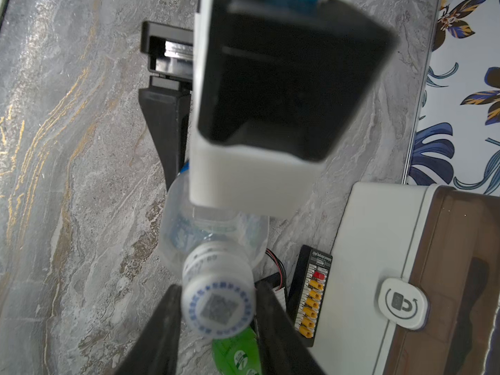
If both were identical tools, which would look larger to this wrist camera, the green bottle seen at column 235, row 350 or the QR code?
the QR code
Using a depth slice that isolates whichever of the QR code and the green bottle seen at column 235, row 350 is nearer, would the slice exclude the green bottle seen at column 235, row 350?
yes
